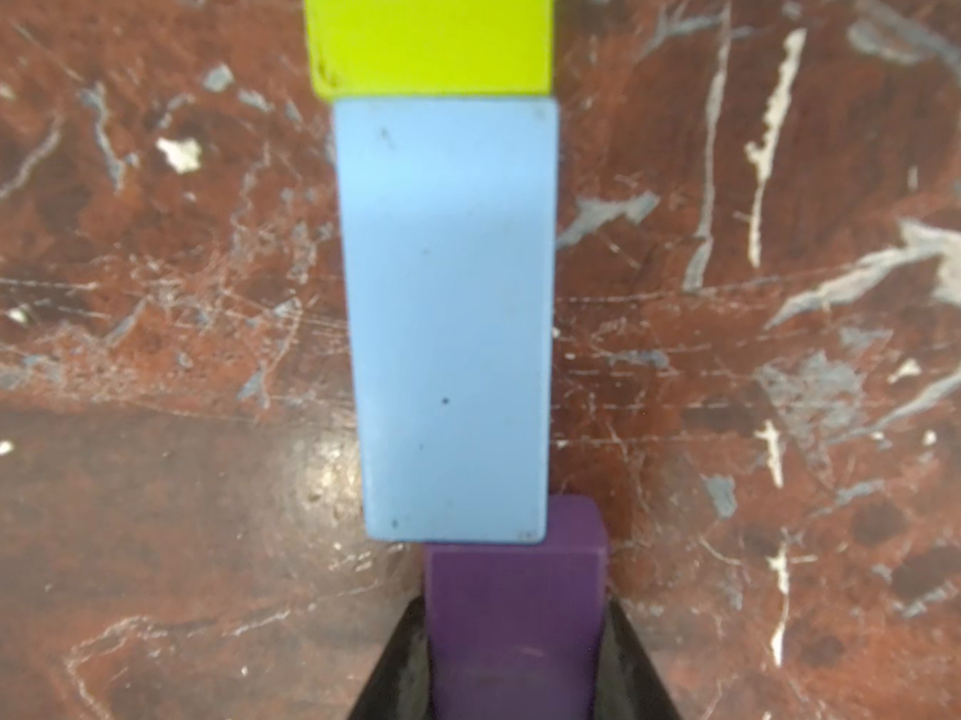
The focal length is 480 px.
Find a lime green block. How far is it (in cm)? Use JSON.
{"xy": [429, 3], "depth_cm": 5.7}
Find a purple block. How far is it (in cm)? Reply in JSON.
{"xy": [515, 654], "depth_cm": 8.1}
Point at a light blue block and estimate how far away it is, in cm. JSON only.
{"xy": [447, 321], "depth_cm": 6.7}
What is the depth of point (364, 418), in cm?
7.1
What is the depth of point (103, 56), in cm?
7.3
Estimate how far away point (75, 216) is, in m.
0.08
